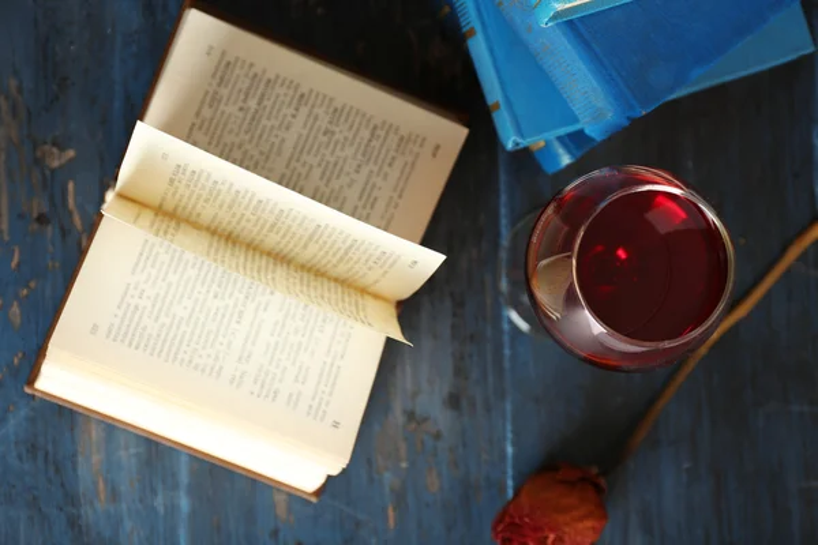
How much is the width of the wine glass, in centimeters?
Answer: Around 10.0 centimeters, I'd say.
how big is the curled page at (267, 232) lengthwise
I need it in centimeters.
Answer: Looks like 17.5 centimeters.
